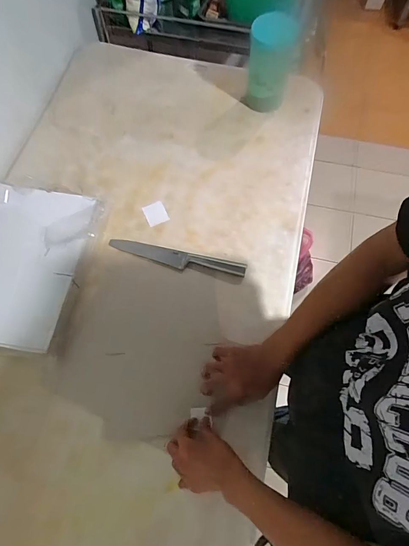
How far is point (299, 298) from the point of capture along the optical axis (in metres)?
1.492

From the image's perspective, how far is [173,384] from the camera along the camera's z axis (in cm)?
65.3

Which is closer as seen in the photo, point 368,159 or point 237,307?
point 237,307

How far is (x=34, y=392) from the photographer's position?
0.625m

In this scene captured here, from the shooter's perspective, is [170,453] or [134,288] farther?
[134,288]

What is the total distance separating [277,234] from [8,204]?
60.4 centimetres

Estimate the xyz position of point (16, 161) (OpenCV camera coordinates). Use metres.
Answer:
(-0.451, -0.266, 0.818)

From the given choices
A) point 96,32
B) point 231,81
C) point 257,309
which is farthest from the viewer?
point 96,32

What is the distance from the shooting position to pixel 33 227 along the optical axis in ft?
2.407

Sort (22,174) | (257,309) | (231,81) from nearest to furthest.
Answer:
(257,309)
(22,174)
(231,81)

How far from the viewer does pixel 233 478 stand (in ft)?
1.569

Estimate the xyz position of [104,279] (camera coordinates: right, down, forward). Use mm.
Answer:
(-215, 16, 719)

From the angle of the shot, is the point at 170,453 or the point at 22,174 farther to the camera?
the point at 22,174

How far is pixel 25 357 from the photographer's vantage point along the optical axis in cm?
65.1

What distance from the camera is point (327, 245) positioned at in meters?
1.545

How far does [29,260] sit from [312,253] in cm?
119.7

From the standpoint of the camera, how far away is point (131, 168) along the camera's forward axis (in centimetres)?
86.8

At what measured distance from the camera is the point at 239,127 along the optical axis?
35.89 inches

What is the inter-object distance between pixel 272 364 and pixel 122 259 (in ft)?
1.292

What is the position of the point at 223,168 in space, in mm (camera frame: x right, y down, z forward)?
(48, -264, 859)

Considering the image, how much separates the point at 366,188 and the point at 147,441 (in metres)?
1.651

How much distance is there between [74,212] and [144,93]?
435mm

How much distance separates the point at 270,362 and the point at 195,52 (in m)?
0.998
